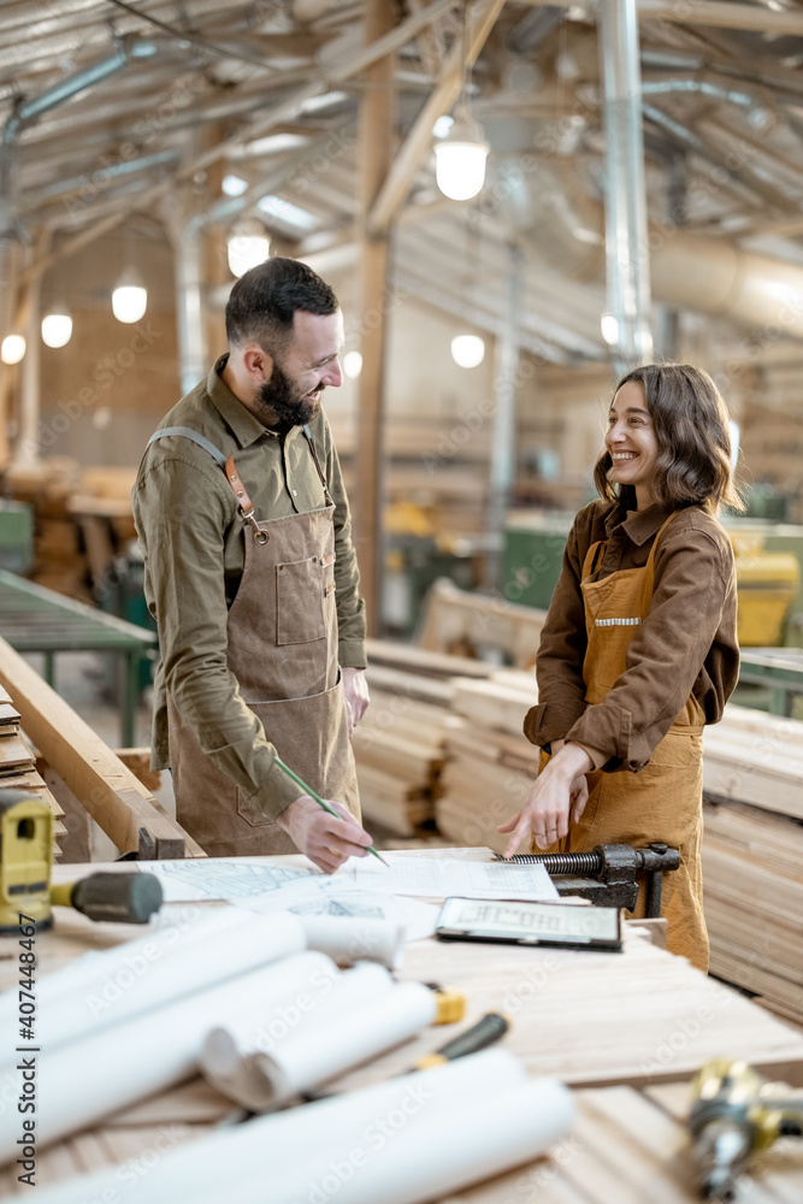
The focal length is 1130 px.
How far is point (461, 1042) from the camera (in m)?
1.35
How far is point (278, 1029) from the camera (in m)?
1.27
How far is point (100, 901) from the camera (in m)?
1.59
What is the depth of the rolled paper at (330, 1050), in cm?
124.6
